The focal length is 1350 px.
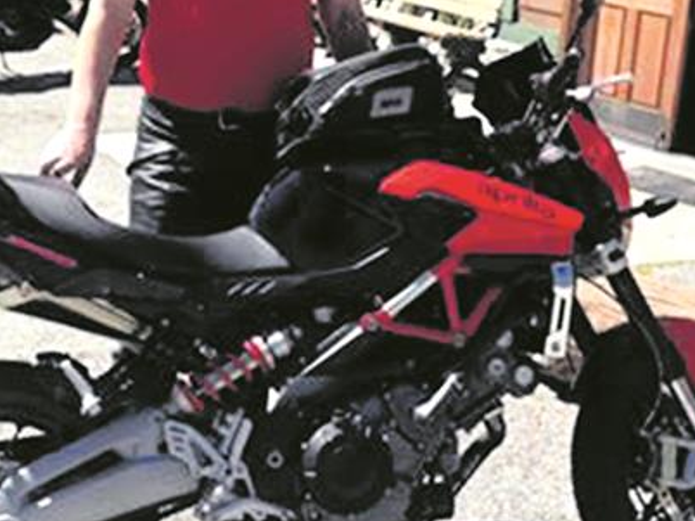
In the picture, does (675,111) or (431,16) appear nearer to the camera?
(675,111)

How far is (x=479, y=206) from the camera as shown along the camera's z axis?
10.0ft

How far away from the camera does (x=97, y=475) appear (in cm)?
303

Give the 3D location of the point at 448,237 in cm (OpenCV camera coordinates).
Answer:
(23, -5, 306)

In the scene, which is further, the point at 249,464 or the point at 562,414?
the point at 562,414

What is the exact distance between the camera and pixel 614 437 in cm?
341

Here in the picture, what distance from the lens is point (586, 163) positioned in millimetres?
3178

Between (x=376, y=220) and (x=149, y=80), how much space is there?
2.66ft

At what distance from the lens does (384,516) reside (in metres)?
3.20

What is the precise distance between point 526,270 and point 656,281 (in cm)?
227

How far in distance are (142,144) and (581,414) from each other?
4.40 ft

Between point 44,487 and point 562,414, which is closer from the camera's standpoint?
point 44,487

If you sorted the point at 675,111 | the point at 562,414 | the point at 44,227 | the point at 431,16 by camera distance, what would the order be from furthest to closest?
the point at 431,16 → the point at 675,111 → the point at 562,414 → the point at 44,227

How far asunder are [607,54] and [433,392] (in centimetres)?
641

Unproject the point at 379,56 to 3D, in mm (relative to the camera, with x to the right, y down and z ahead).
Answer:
(72, -459, 3026)

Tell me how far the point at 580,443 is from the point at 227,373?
3.17ft

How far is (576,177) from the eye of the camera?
3.17m

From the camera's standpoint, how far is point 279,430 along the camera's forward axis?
3109 mm

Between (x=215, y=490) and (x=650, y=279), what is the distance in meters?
2.79

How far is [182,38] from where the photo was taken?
3.37m

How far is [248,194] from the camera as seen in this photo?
11.7 feet

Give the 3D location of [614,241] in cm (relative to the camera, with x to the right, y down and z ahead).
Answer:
(63, -5, 321)

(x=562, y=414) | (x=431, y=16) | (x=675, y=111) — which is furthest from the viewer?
(x=431, y=16)
